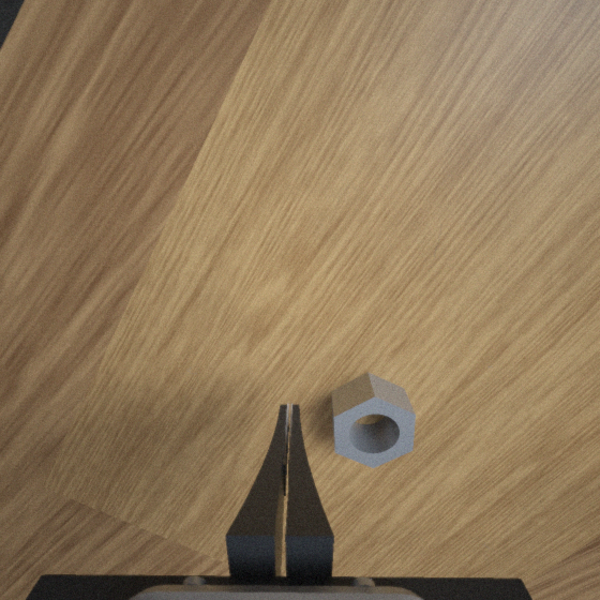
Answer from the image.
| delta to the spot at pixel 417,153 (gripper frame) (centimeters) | right 5.1, up 9.9, forward 3.9 |
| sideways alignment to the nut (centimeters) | right 4.6 |
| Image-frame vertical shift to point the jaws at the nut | down |
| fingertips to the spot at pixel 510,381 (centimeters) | 12.0 |
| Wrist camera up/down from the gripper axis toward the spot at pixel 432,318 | up |
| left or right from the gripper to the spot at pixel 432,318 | right |
